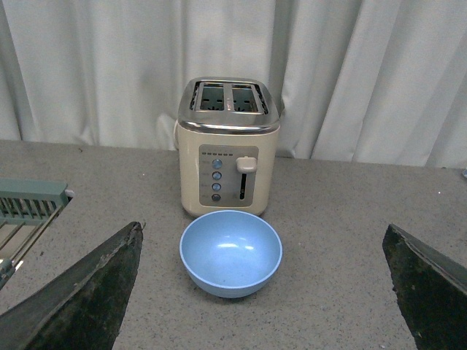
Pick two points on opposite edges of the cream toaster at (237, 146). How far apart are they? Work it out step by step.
True size ≈ 14.5 cm
Edge pixels: (178, 146), (276, 146)
Size in the image = 276 - 178 = 98 px
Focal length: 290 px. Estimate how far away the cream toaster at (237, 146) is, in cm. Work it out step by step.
Distance = focal length * true size / size in the image = 290 * 14.5 / 98 = 42.9 cm
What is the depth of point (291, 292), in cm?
39.6
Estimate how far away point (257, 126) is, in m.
0.40
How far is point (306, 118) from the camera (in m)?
0.66
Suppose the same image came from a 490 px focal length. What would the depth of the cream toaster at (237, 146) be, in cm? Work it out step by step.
Distance = focal length * true size / size in the image = 490 * 14.5 / 98 = 72.5 cm
